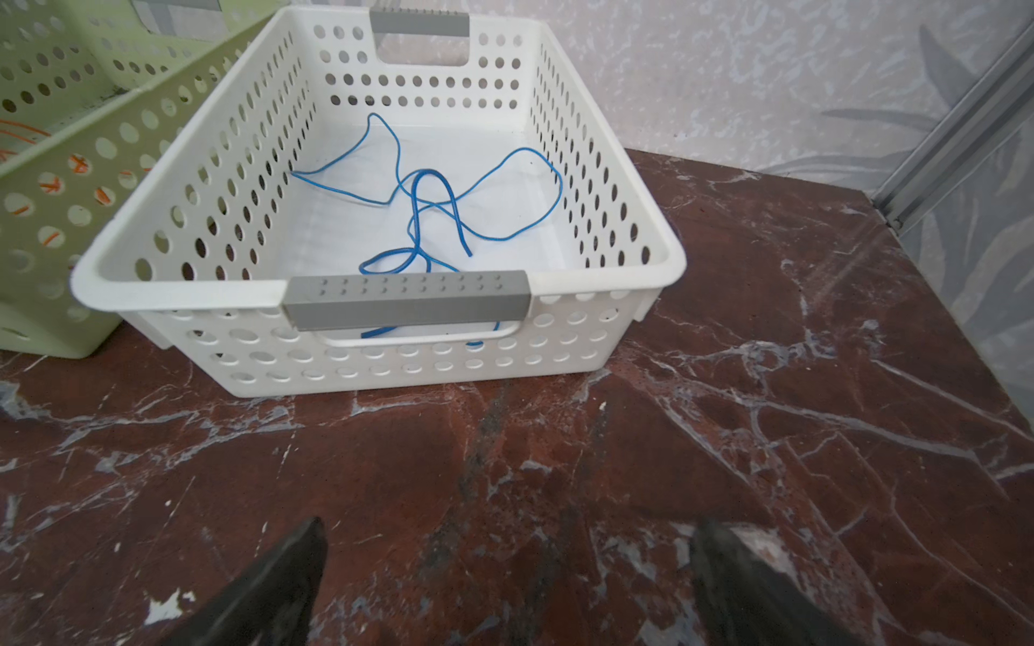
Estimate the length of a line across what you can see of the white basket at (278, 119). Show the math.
Actual span ~ 20.9 cm
Opposite edges: (119, 212), (638, 176)
Span in the image = sqrt((638 - 119)**2 + (212 - 176)**2) = 520 px
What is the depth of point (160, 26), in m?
0.31
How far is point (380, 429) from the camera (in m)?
0.18
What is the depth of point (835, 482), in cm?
18.1
